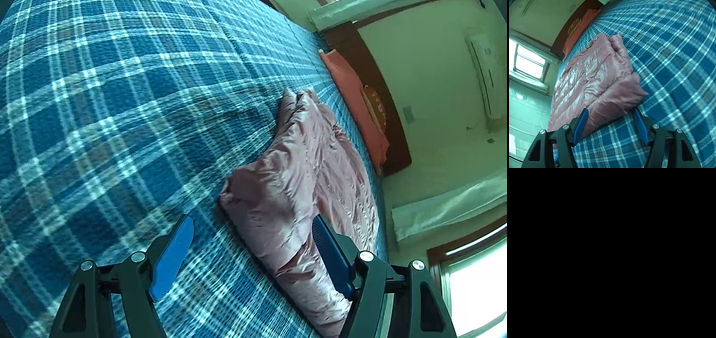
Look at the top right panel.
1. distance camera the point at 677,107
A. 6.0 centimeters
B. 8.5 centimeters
B
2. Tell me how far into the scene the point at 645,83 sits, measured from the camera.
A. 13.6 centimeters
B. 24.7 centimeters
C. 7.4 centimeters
A
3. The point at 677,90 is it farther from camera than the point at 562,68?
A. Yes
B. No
B
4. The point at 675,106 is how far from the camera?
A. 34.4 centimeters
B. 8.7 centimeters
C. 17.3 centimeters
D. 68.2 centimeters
B
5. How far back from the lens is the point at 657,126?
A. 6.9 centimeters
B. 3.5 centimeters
A
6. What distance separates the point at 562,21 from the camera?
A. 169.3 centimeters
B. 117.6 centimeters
B
